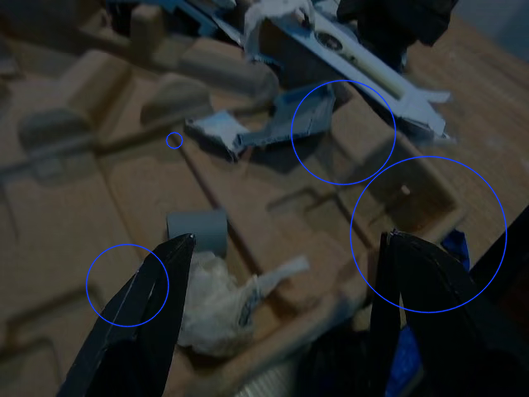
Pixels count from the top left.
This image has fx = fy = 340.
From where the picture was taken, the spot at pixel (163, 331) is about 7.8 centimeters away.
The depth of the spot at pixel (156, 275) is 8.0 centimeters.
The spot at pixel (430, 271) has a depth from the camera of 8.1 centimeters.
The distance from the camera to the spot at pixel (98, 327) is 6.8 centimeters.
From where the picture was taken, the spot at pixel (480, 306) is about 6.8 centimeters away.
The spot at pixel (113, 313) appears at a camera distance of 7.0 centimeters.
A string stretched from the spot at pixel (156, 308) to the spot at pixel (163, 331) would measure 0.8 centimeters.
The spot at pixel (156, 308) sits 7.4 centimeters from the camera.
